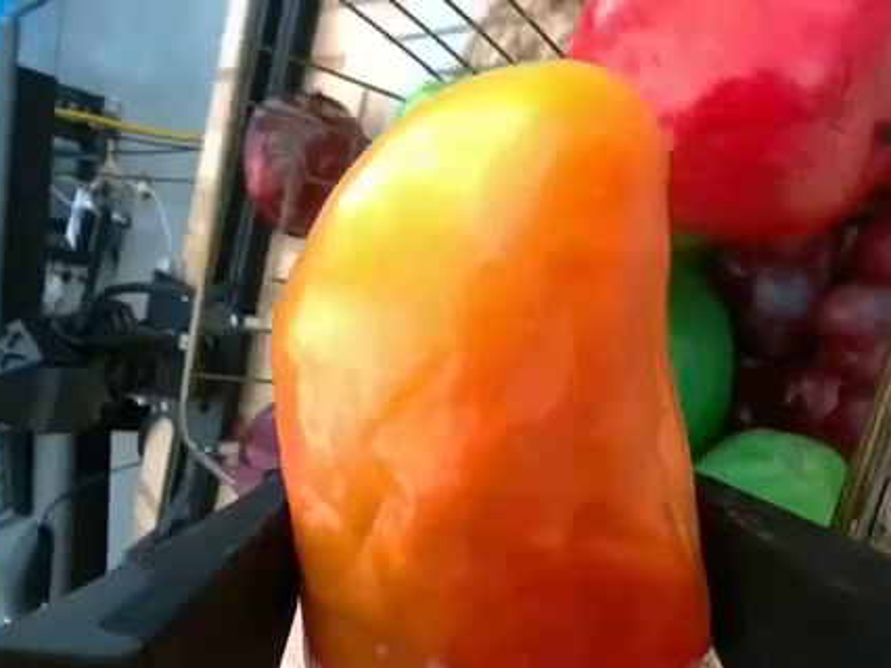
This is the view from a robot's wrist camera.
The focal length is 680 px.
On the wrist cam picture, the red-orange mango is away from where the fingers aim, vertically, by 0.030 m up.
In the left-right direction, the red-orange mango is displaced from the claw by 0.004 m left.
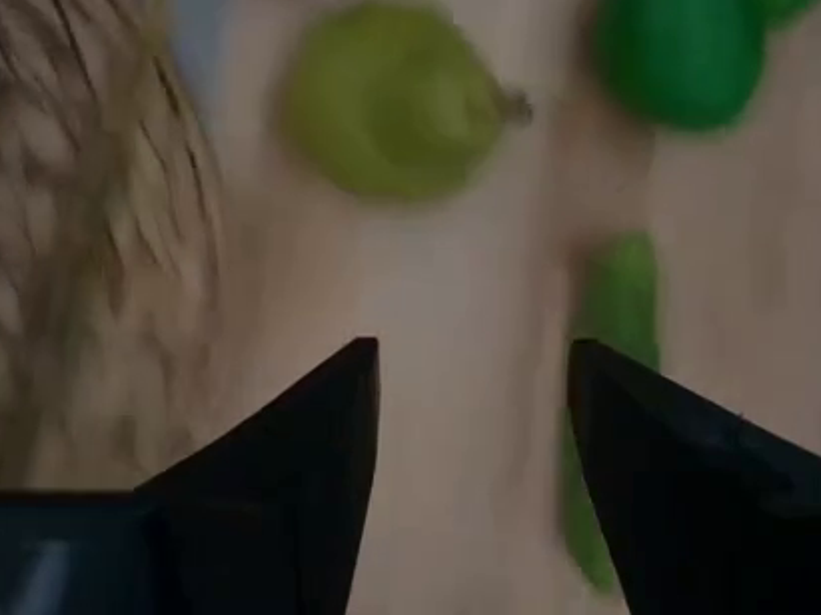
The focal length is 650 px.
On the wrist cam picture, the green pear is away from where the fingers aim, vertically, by 0.034 m up.
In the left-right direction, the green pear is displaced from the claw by 0.022 m left.
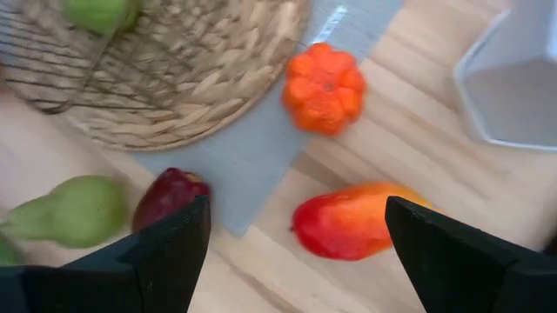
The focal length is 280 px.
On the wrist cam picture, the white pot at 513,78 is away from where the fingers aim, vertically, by 0.041 m up.
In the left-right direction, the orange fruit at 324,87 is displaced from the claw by 0.029 m right.
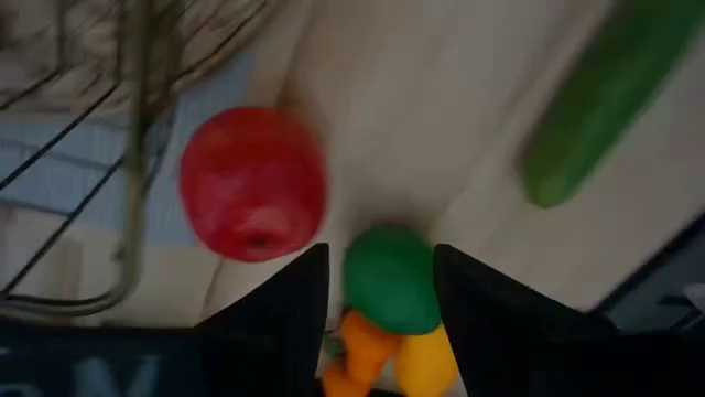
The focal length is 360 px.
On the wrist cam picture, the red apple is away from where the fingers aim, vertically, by 0.008 m up.
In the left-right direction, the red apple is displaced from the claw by 0.057 m left.
